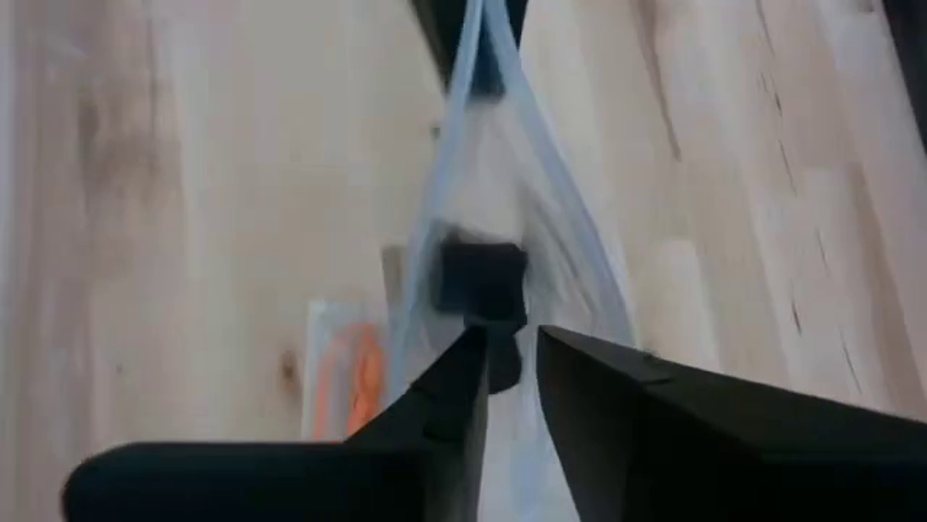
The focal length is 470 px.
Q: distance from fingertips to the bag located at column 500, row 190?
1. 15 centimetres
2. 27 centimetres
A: 1
